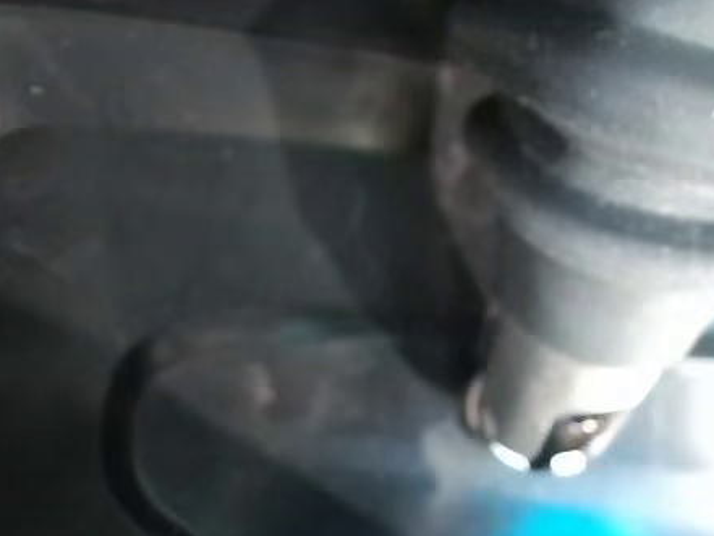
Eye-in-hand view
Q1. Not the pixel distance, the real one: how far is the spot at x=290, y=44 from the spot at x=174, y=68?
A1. Roughly 2.6 cm in a straight line.

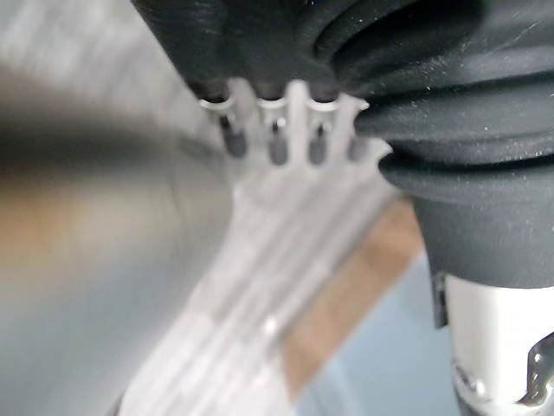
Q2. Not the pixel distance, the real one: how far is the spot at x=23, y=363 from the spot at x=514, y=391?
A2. Roughly 15.2 cm in a straight line.

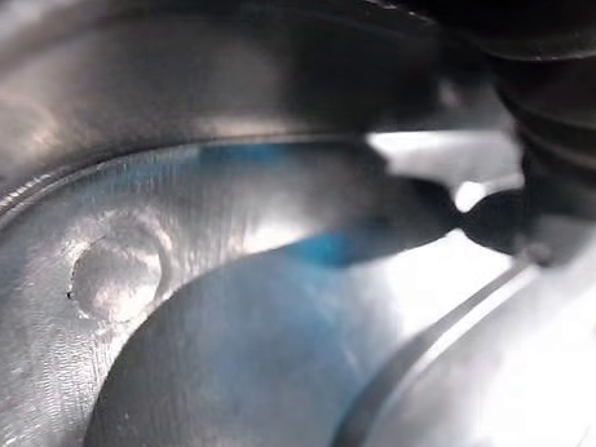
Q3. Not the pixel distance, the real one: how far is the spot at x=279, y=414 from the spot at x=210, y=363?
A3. Roughly 2.1 cm in a straight line.

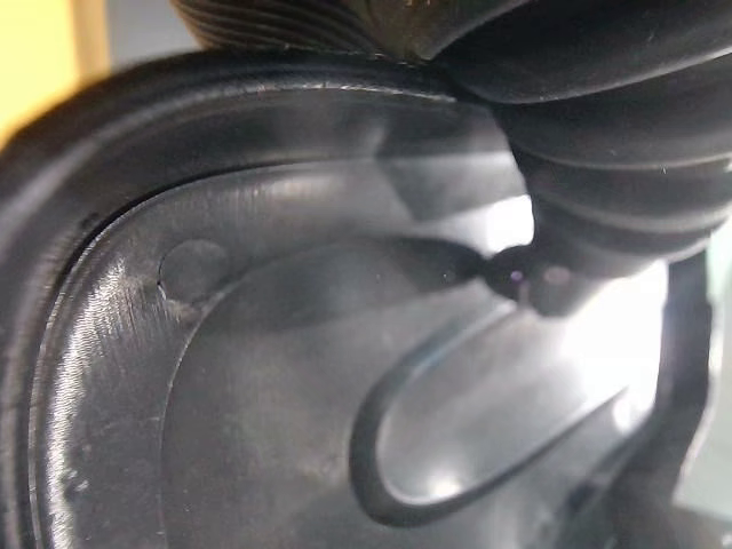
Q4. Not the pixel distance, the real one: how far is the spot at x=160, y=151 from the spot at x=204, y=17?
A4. Roughly 6.5 cm in a straight line.

